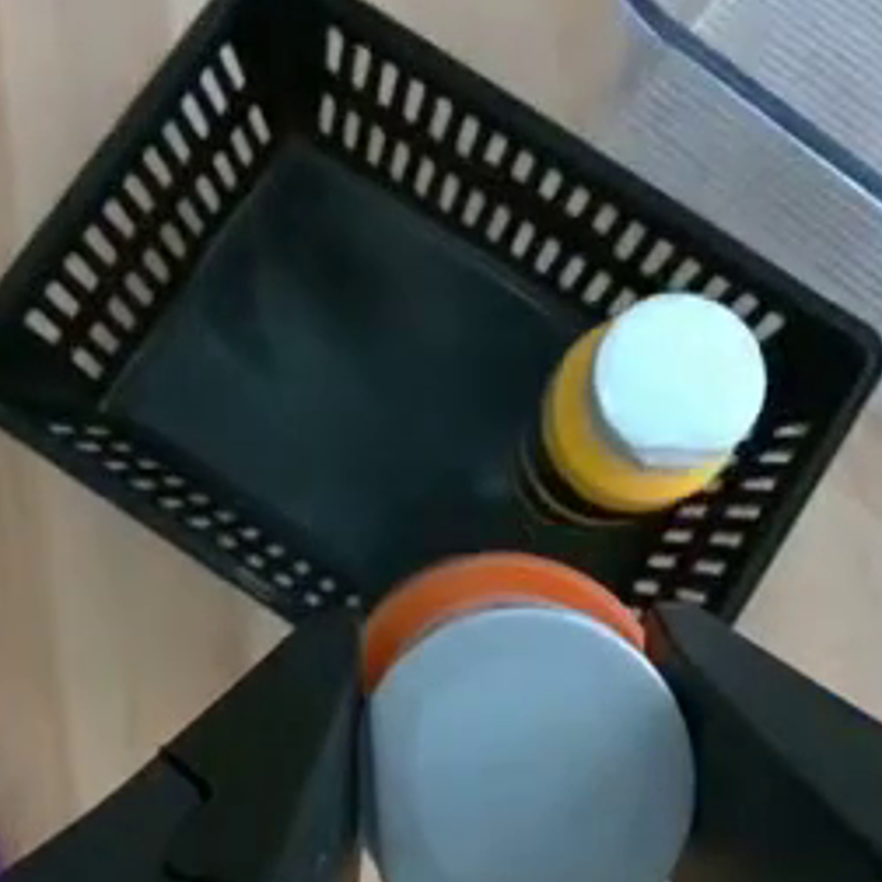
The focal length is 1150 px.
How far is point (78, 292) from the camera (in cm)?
23.7
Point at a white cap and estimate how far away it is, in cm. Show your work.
Location: (677, 358)
Edge pixels: (679, 295), (679, 467)
Size in the image = 467 - 295 = 172 px
Actual size ≈ 2.7 cm
Distance from the camera = focal length · actual size / size in the image = 1150 · 2.7 / 172 = 18.1 cm
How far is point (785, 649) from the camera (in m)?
0.274
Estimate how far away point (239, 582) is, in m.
0.215
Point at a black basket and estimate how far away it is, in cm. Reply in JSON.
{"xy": [334, 250], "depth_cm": 27.8}
